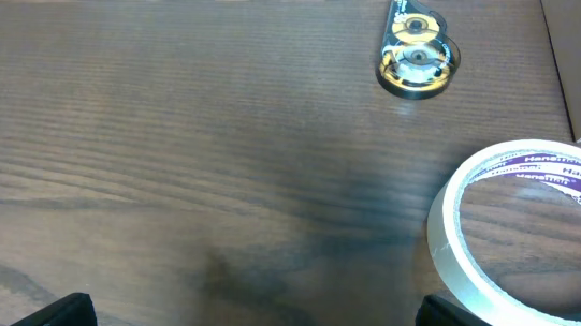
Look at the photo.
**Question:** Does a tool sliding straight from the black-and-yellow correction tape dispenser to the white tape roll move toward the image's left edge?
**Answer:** No

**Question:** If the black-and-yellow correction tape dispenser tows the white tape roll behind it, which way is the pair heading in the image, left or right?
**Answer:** Left

